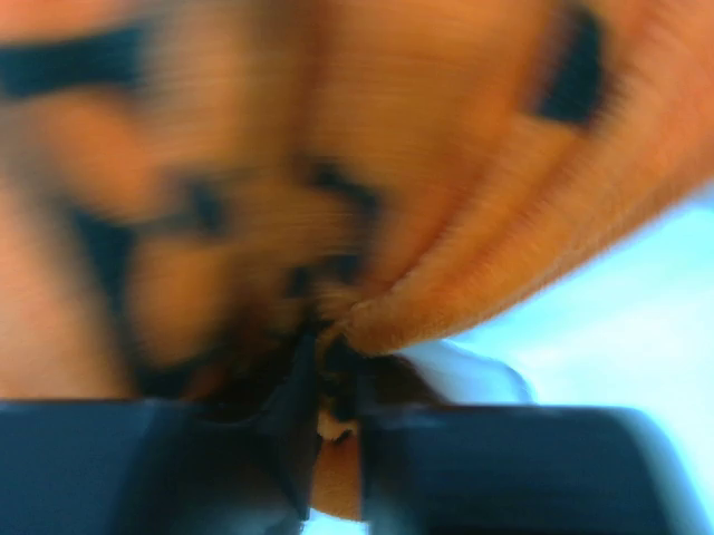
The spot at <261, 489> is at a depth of 6.2 centimetres.
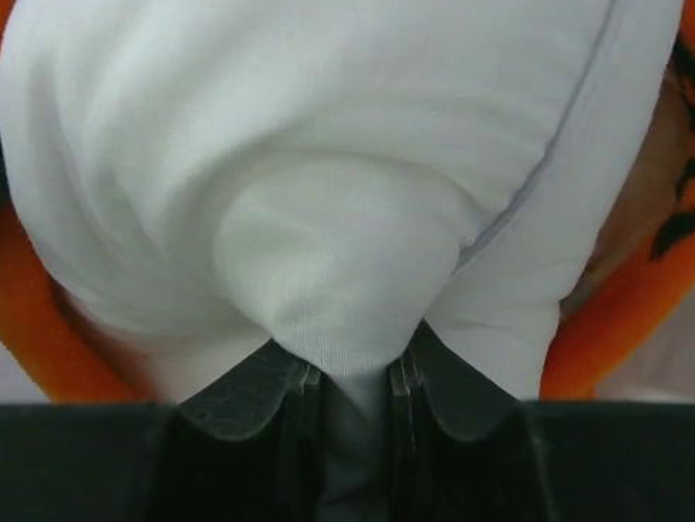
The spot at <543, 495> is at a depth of 3.1 centimetres.
